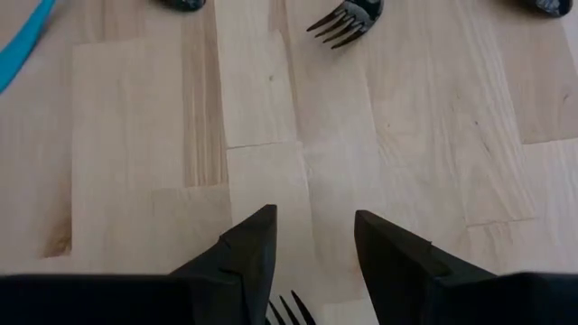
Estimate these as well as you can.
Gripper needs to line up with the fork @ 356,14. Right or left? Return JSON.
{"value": "right"}

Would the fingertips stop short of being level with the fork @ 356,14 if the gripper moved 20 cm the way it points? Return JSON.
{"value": false}

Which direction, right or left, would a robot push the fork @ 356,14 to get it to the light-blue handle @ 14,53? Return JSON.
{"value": "left"}

